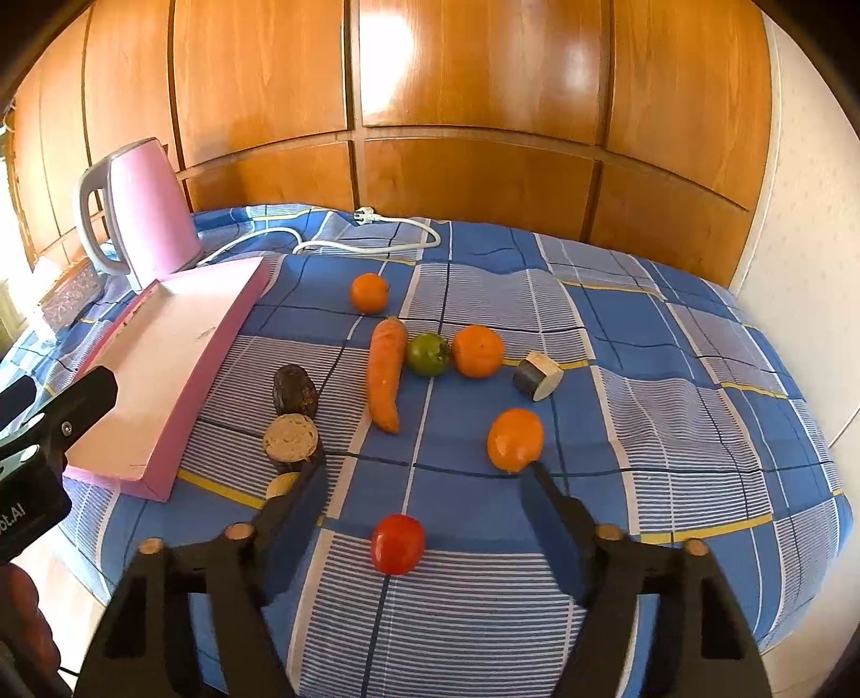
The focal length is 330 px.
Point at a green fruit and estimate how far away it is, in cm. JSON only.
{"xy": [427, 354], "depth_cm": 23.5}
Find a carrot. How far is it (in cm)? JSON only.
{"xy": [386, 373], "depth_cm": 22.7}
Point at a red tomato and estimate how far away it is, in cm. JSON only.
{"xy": [398, 543], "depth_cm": 13.8}
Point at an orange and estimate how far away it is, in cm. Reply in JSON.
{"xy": [515, 438], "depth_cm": 18.0}
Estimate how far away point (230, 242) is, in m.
0.44
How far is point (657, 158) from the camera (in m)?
0.34
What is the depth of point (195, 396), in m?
0.20
